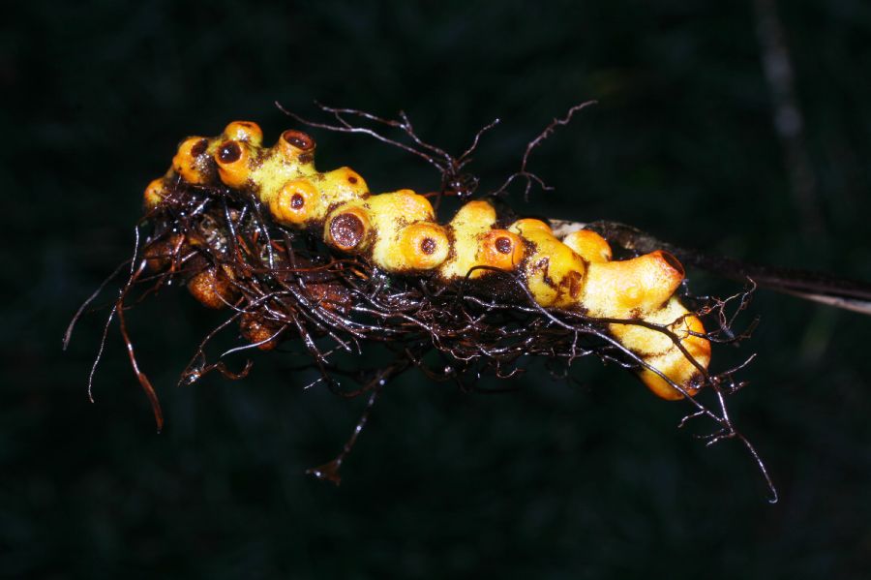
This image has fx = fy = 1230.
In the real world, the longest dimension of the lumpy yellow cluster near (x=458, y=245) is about 8.5 cm.
